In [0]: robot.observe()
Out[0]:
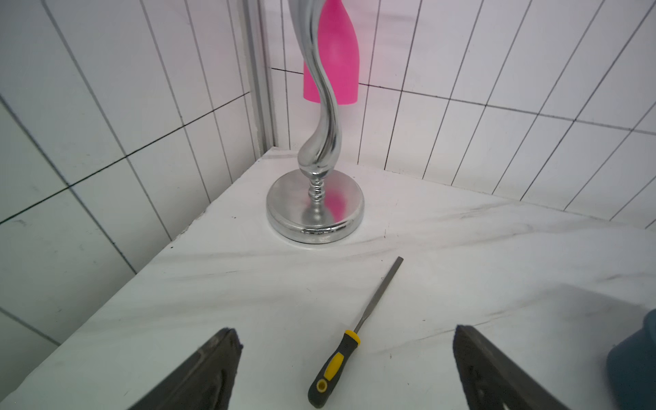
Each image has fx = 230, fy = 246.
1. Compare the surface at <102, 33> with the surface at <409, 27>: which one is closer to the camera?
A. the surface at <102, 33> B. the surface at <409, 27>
A.
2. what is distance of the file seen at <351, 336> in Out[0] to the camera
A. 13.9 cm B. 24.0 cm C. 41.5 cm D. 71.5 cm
B.
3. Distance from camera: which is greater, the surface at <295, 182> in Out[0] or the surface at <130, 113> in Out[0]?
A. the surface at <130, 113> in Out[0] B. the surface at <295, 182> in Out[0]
B.
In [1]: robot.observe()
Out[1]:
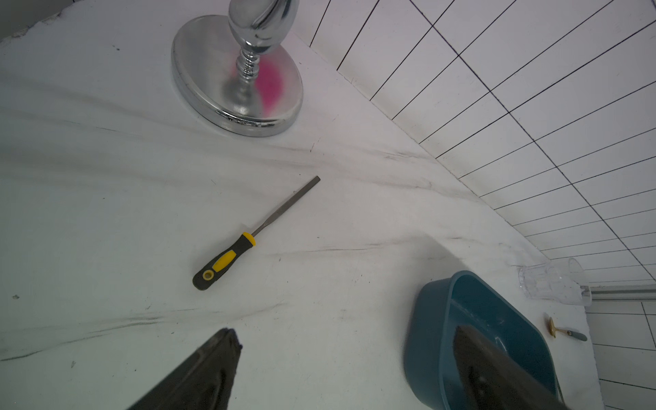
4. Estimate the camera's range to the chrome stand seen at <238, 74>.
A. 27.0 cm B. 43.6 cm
A.
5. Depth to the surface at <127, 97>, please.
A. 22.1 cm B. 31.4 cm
A.
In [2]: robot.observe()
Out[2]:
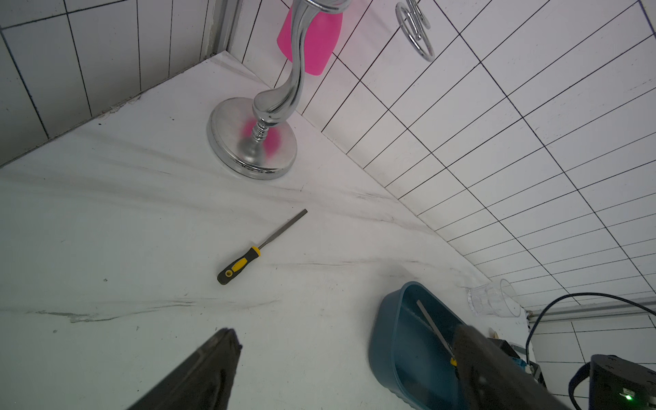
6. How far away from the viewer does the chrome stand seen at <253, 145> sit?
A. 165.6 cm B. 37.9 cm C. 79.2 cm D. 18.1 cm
B.
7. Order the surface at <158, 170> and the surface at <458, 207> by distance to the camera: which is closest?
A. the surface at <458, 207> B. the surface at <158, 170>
B.
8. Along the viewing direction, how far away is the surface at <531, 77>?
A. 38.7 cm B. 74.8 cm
A.
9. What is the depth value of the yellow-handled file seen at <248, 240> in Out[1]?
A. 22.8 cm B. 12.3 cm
A.
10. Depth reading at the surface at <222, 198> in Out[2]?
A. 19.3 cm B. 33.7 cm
B.
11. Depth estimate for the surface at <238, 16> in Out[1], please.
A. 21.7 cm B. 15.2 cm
A.
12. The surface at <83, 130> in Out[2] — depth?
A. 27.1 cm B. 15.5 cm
A.
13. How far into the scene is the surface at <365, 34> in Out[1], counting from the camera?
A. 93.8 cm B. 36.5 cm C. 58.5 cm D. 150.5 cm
B.
